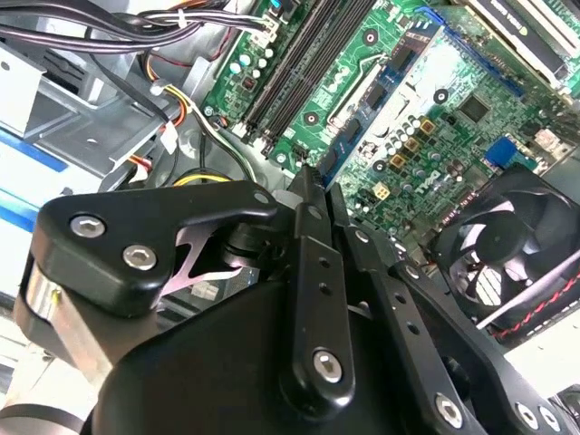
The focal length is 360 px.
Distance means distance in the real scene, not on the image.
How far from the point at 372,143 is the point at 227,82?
0.423ft

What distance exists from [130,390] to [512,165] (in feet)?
0.938

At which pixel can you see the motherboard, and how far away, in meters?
(409,109), 0.288 meters

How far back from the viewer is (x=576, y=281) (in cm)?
19.3

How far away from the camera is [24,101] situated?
151 millimetres

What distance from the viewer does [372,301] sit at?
95mm

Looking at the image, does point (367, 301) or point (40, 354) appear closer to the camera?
point (367, 301)

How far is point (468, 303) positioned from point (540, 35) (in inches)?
6.58

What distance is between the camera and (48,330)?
8.0cm

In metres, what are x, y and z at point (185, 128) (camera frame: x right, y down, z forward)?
(-0.091, -0.076, 0.314)

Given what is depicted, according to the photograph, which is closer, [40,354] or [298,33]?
[298,33]

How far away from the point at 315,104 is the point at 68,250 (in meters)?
0.253

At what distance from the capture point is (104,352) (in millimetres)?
64

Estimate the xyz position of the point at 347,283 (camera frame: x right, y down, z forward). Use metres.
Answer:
(0.018, 0.021, 0.109)

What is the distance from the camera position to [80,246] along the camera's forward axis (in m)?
0.069

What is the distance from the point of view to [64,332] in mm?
74

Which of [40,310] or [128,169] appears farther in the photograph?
[128,169]

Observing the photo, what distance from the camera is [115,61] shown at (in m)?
0.233
